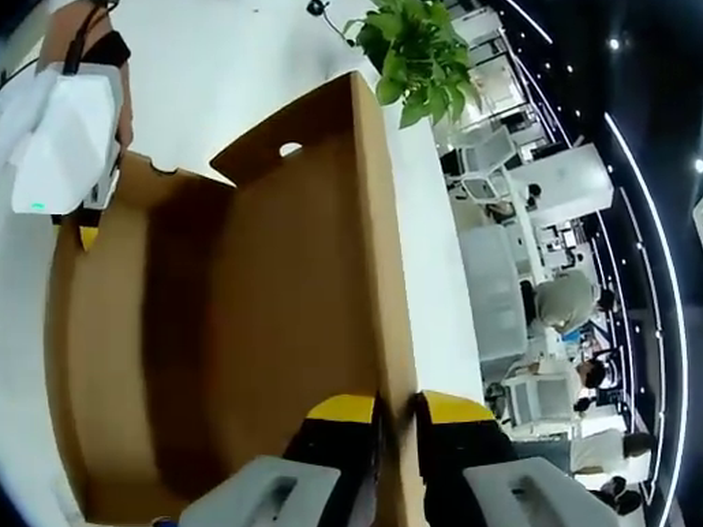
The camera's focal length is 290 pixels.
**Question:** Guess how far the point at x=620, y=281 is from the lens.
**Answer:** Around 3.37 m.

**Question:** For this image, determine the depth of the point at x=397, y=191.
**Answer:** Around 0.69 m.

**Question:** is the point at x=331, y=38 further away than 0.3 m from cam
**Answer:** Yes.

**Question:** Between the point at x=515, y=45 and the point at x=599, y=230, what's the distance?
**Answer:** Around 4.06 m.

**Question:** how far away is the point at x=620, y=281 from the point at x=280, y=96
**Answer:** Around 5.64 m.

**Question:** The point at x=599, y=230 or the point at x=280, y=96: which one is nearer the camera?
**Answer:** The point at x=280, y=96.

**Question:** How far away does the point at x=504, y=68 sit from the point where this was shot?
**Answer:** Around 4.15 m.

